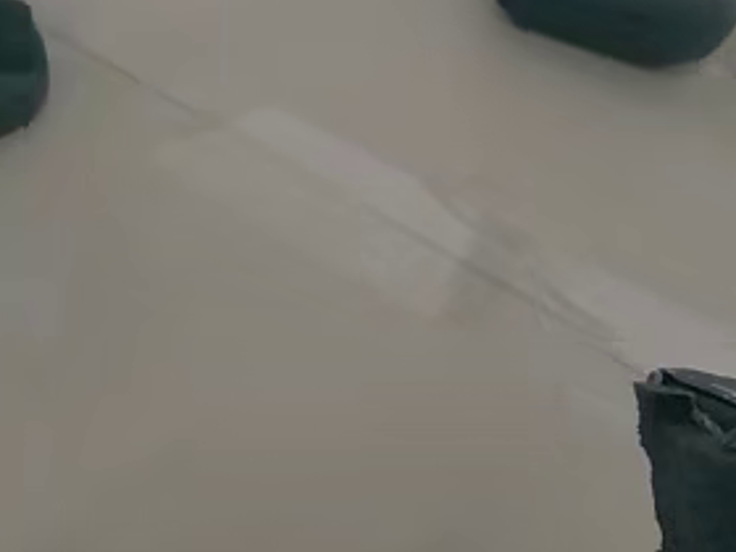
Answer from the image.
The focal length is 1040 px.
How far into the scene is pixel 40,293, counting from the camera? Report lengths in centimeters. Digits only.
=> 25.5
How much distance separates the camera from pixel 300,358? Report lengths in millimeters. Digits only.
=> 261
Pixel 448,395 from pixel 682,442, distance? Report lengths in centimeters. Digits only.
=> 16.9
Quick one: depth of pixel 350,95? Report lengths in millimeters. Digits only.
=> 377
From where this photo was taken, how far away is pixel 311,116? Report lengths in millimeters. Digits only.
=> 359
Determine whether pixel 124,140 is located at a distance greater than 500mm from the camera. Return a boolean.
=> false
